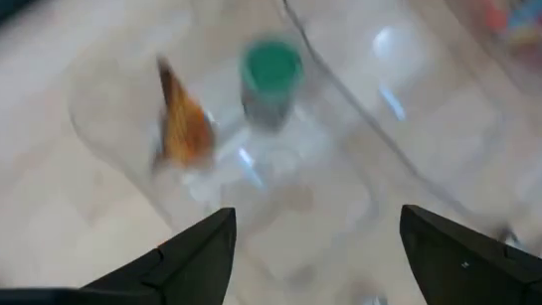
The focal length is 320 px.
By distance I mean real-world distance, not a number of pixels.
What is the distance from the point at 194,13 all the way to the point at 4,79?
0.646 feet

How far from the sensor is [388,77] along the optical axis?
1.123 ft

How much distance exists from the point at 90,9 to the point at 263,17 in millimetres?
175

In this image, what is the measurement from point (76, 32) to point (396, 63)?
1.091 ft

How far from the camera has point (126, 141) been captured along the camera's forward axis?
32.9cm

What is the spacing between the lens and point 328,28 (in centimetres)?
34.4

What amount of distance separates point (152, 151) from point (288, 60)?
0.177 metres

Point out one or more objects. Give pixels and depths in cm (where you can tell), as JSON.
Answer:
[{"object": "green-lidded jar", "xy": [271, 73], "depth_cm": 22.9}, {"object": "orange snack packet", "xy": [185, 127]}]

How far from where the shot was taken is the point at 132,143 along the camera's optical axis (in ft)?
1.078

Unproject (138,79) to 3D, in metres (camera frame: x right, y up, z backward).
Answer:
(-0.133, 0.073, -0.333)

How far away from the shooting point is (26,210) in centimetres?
32.0

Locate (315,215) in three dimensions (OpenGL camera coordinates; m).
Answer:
(0.047, -0.065, -0.330)

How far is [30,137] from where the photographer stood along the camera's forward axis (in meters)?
0.325

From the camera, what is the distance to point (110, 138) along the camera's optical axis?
0.328 m

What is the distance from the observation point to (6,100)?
32.7cm
